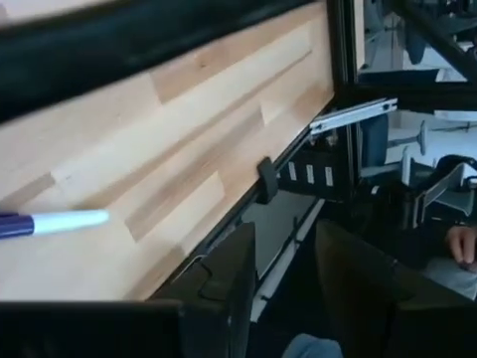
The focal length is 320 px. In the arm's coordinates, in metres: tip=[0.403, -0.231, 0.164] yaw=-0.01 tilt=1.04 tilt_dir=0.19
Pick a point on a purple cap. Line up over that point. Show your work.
Purple cap: at (29, 224)
Where the gripper would land: (38, 188)
Offset right in the image ~ -0.010 m
Offset up in the image ~ -0.019 m
Image right, in the arm's axes = (cos(yaw), sin(yaw)) = (cos(-0.01), sin(-0.01)) = (1.000, -0.010)
Image up, in the arm's axes = (-sin(yaw), cos(yaw)) = (0.010, 1.000)
Move = offset right * image right + offset up * image up = -0.010 * (1.000, -0.010) + (-0.019) * (0.010, 1.000) = (-0.010, -0.019) m
Target = tip + move = (0.403, -0.231) + (-0.010, -0.019) = (0.393, -0.250) m
Length of the move = sqrt((-0.010)**2 + (-0.019)**2) = 0.021 m
Lined up already (within 0.02 m)? 0.021 >= 0.02, so no
